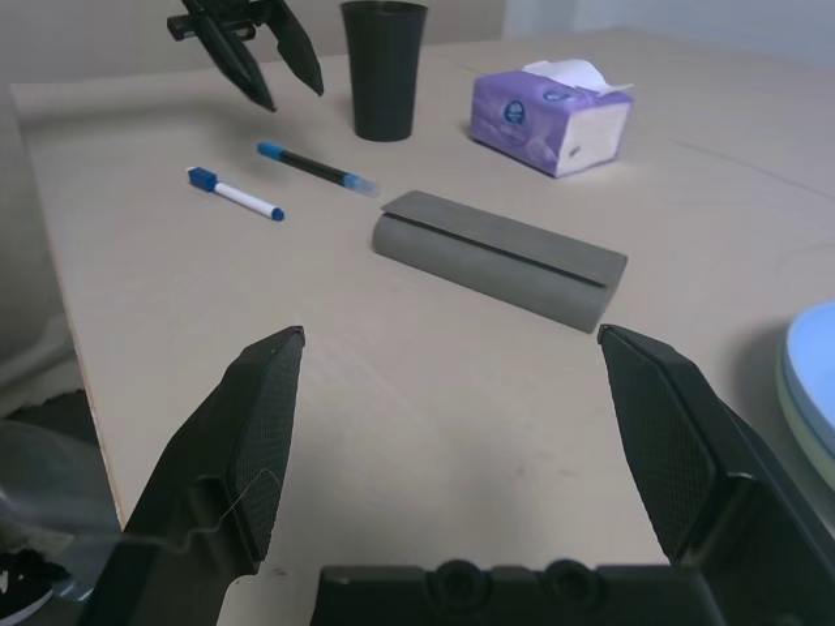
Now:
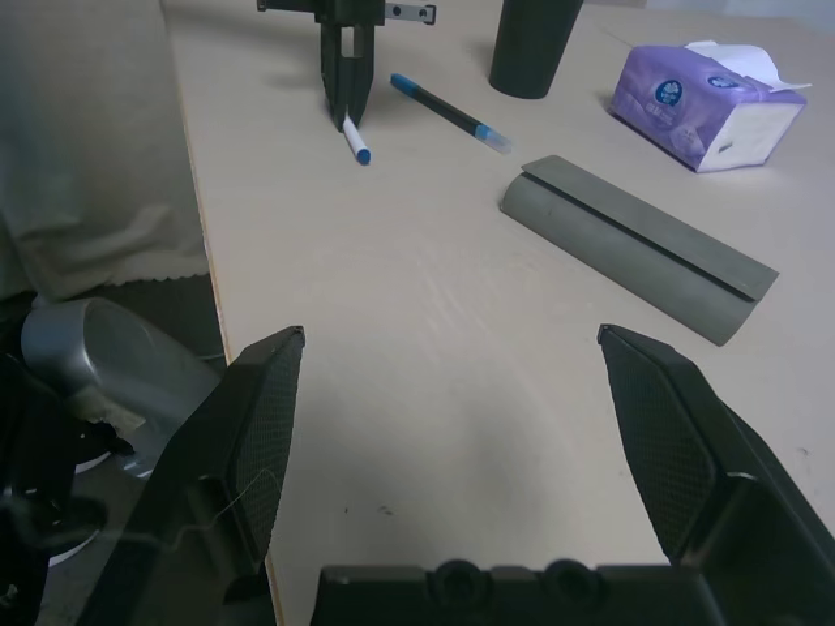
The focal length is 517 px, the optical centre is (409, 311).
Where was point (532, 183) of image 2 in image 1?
[395, 221]
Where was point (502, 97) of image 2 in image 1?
[370, 144]
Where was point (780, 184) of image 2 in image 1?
[632, 174]
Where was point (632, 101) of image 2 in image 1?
[486, 125]
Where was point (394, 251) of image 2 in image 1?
[271, 312]
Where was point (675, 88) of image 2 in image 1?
[518, 107]
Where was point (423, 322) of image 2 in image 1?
[304, 376]
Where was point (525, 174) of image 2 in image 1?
[386, 214]
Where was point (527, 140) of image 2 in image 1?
[395, 179]
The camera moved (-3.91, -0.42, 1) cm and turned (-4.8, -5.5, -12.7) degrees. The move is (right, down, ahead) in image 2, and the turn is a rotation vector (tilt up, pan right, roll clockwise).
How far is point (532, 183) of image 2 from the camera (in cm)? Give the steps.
Same point in image 1: (395, 221)
Lens distortion: small
With the camera's turn undone = (395, 221) rotated by (4.8, 5.5, 12.7) degrees = (470, 180)
Disparity in x = 470 − 532 = -62 px
Pixels from centre = 470 − 409 = 61 px
Depth = (focal length × move right − pixels from centre × move ahead) / disparity = (517 × (-3.91) − 61 × 1) / (-62) = (-2021.47 − 61) / (-62) = -2082.47 / (-62) = 33.6 cm
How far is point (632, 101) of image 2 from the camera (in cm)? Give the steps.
Same point in image 1: (486, 125)
Lens distortion: small
With the camera's turn undone = (486, 125) rotated by (4.8, 5.5, 12.7) degrees = (587, 98)
Disparity in x = 587 − 632 = -45 px
Pixels from centre = 587 − 409 = 178 px
Depth = (focal length × move right − pixels from centre × move ahead) / disparity = (517 × (-3.91) − 178 × 1) / (-45) = (-2021.47 − 178) / (-45) = -2199.47 / (-45) = 48.9 cm
